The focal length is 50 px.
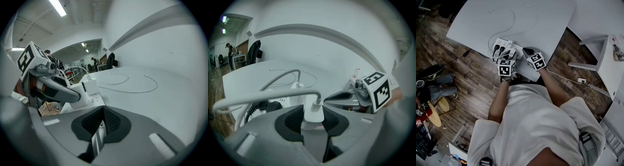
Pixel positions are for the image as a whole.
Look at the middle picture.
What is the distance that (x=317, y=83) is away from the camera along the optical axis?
1.226 ft

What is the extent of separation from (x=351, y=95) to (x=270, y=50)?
1.870 m

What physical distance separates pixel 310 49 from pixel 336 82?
2.742 ft

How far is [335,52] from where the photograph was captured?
0.825 meters

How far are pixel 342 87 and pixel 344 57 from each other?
0.686 metres

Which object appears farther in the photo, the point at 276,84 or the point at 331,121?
the point at 276,84

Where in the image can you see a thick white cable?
(257,97)

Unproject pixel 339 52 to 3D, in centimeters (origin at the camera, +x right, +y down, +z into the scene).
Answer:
(55.5, -60.1, 80.7)

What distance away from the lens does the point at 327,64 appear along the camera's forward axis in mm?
960

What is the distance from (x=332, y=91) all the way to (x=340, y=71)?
84.4 cm

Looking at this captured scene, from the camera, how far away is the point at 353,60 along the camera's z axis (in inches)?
31.60

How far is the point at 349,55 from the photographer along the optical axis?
781 mm

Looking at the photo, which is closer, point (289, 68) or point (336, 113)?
point (336, 113)

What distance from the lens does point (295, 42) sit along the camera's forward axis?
0.881 metres

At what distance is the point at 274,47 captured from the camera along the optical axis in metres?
0.975

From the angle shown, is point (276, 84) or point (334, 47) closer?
point (276, 84)

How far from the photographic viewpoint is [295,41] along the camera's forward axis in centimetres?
86.6

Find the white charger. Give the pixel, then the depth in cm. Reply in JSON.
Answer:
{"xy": [313, 108], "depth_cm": 7.7}

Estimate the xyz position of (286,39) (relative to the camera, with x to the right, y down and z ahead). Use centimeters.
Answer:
(-60.9, -101.2, 86.4)
